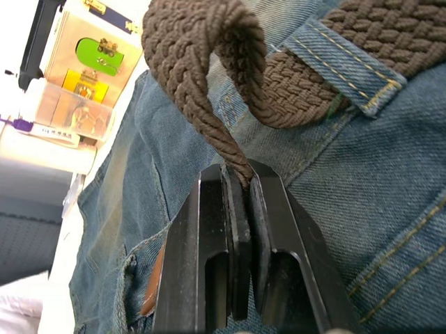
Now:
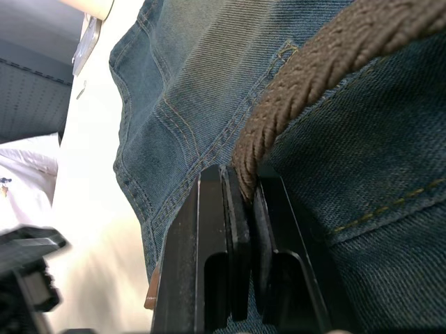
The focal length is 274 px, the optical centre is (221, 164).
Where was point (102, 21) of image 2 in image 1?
[86, 175]
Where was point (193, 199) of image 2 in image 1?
on the gripper
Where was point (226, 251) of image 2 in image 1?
on the gripper
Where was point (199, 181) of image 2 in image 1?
on the gripper
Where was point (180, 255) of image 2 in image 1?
on the gripper
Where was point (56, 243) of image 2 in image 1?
out of view
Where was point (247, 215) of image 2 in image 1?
on the gripper
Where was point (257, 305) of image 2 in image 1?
on the gripper
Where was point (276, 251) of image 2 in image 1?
on the gripper
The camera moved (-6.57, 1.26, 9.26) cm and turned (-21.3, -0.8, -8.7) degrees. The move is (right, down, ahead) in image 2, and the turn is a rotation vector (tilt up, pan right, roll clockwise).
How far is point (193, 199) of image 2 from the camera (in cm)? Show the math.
Same point in image 1: it moves with the camera, so can't triangulate
Depth: about 7.0 cm
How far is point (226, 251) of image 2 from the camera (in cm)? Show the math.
Same point in image 1: it moves with the camera, so can't triangulate
Depth: about 5.6 cm
